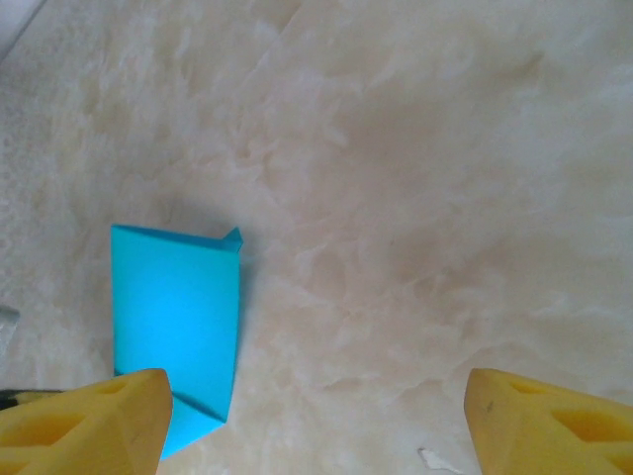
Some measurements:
(1) Along the approach axis, how far is the paper at (174, 281) ahead of the jaws?
1) 20.2 centimetres 2) 33.6 centimetres 3) 12.1 centimetres
Solution: 3
(2) Quick one: is the paper at (174, 281) leftward of the tool tip?
1) Yes 2) No
Solution: 1
